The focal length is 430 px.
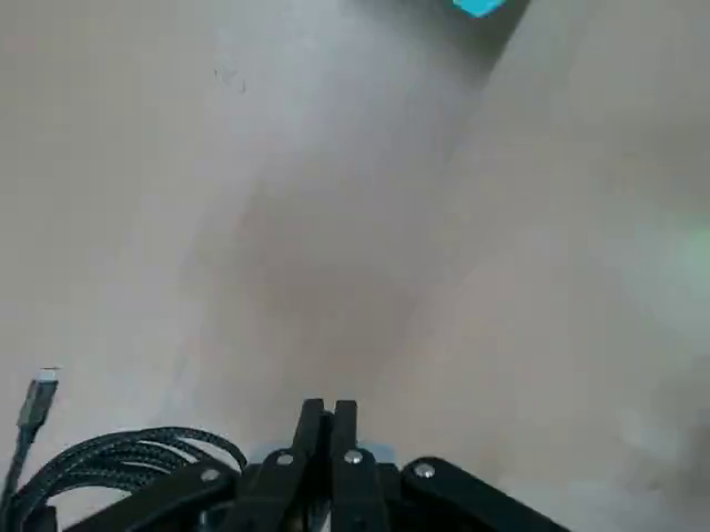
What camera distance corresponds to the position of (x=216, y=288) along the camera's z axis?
42.8 centimetres

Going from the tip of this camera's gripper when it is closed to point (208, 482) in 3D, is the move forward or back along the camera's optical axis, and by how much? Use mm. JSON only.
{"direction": "back", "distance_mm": 57}

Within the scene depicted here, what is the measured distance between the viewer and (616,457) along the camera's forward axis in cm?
51.5

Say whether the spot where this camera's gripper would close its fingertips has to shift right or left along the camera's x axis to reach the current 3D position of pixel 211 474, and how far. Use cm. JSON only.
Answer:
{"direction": "left", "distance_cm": 2.6}

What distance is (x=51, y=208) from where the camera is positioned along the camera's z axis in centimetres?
39.9

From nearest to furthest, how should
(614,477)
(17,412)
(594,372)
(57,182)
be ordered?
(57,182)
(17,412)
(594,372)
(614,477)

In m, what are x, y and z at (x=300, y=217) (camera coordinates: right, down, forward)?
(-0.055, -0.049, 0.423)

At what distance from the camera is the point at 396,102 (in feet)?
1.347

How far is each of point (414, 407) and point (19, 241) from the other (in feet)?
1.405

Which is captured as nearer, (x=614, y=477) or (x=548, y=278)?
(x=548, y=278)

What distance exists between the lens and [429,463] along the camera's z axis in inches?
4.03

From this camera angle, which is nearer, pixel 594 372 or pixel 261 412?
pixel 261 412

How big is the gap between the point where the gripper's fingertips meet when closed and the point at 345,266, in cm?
28.7

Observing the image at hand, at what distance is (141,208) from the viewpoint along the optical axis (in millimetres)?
407

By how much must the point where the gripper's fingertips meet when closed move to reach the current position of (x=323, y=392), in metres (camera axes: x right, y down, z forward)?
(-0.027, 0.080, 0.305)

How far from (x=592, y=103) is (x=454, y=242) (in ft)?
0.643

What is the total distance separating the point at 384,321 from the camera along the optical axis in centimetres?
45.2

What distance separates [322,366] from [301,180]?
0.194 metres

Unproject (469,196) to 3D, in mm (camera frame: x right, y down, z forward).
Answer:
(115, -72, 436)

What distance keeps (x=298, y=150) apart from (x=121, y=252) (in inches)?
7.78

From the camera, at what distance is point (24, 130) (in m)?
0.384

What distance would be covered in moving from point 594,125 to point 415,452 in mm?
399

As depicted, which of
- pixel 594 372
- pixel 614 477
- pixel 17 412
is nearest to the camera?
pixel 17 412

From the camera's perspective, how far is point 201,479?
0.327ft

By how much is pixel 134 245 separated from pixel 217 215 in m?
0.085

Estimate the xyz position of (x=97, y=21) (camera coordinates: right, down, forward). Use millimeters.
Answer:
(-227, -216, 373)

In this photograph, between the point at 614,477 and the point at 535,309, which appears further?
the point at 614,477
